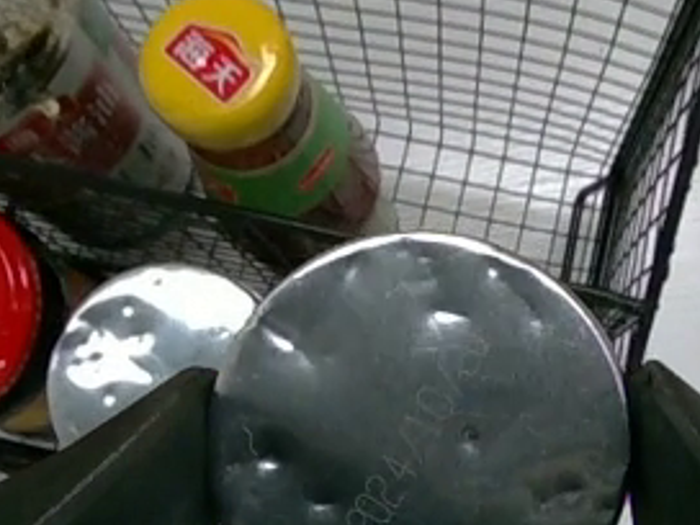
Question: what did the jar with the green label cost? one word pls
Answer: Unknown

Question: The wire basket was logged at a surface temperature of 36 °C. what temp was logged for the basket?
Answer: 36 °C

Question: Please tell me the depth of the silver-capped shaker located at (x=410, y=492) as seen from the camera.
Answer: 133 mm

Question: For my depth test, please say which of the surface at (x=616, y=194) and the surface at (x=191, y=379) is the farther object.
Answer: the surface at (x=616, y=194)

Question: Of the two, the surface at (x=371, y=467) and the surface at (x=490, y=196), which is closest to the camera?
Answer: the surface at (x=371, y=467)

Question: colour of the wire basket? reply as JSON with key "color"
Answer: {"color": "black"}

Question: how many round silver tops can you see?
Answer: Two

